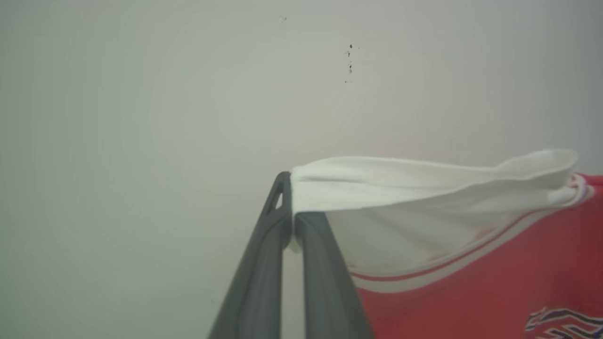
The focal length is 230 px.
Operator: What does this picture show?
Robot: A dark gripper is pinching the white edge of a piece of fabric and lifting it in front of a plain pale surface.
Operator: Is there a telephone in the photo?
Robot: No, there is no telephone in view.
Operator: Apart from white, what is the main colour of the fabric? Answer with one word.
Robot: Red
Operator: Compute the depth of pixel [214, 98] in camera coordinates. Use a full sentence.
Robot: The depth of pixel [214, 98] is 36.0 centimetres.
Operator: i need the depth for the point near [141, 94]
Use a full sentence.
Robot: The point near [141, 94] is at a depth of 34.2 centimetres.
